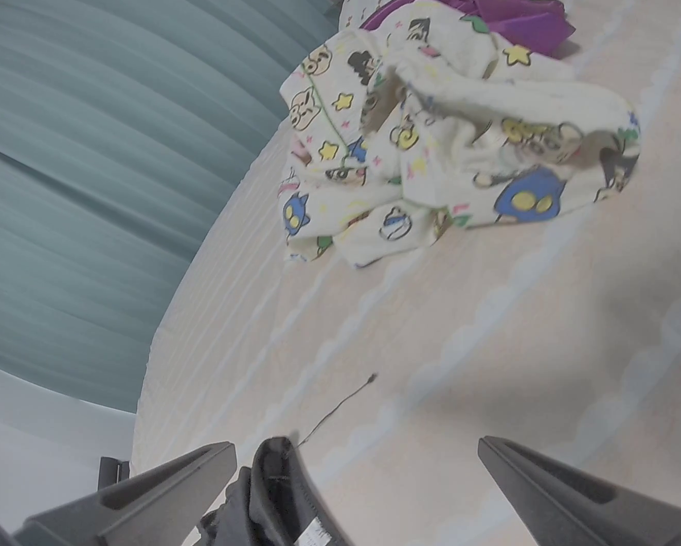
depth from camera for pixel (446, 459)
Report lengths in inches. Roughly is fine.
It's about 4 in away.

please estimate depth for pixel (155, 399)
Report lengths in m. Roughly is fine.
Maybe 0.68 m.

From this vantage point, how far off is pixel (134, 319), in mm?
Roughly 1499 mm.

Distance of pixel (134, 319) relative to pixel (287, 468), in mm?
It comes to 1884 mm.

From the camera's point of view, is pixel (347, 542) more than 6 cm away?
yes

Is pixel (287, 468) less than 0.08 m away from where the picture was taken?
no

